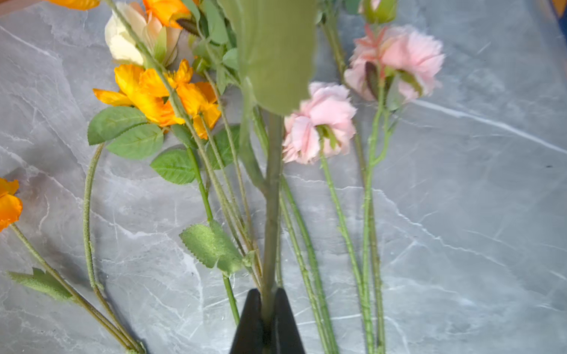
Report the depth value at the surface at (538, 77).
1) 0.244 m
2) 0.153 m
1
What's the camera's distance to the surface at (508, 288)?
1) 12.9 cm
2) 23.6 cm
2
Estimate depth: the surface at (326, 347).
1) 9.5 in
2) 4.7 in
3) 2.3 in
1
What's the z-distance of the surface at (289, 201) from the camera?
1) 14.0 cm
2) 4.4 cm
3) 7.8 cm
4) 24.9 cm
4
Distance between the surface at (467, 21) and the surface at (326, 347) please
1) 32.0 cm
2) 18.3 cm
1
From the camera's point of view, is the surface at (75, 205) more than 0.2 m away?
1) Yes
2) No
1
